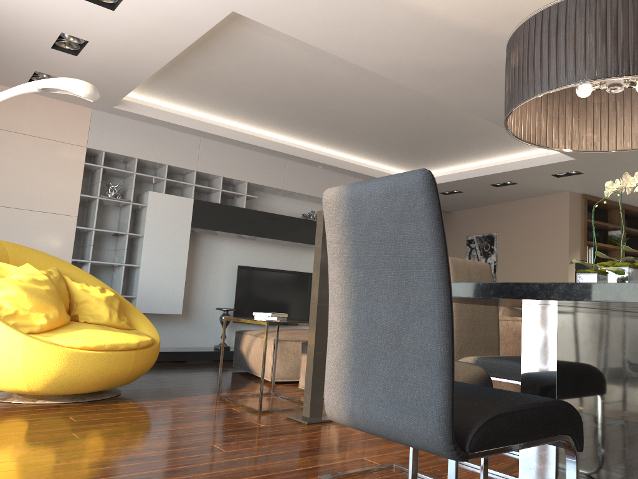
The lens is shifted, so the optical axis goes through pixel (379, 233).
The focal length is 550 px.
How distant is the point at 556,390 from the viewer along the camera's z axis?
1565 mm

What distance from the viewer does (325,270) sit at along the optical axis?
3.39m

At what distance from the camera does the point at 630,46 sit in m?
1.67

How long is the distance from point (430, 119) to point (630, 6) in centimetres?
415

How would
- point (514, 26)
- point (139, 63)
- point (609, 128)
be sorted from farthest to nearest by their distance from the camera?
point (139, 63) → point (514, 26) → point (609, 128)

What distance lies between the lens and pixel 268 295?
6962 millimetres

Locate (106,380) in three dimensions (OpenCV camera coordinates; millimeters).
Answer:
(-1697, 909, 3412)

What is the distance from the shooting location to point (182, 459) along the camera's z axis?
7.63 ft

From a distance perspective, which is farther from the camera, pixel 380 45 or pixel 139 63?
pixel 139 63

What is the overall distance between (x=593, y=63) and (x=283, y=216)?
18.2 feet

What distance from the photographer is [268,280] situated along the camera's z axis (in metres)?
6.97

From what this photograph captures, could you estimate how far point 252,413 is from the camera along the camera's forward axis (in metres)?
3.37

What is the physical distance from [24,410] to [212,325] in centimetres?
349

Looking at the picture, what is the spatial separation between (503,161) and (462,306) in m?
4.78

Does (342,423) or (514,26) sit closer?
(342,423)

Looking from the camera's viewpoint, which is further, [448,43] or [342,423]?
[448,43]

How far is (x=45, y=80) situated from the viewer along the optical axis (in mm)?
2853

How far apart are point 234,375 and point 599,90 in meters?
4.25

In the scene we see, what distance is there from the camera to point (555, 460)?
1.54m

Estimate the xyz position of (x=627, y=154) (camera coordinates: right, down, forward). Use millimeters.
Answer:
(2707, -867, 5971)

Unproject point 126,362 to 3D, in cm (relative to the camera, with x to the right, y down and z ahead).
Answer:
(-163, 83, 353)

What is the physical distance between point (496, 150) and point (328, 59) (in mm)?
2930

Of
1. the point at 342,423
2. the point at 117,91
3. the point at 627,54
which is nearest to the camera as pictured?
the point at 342,423
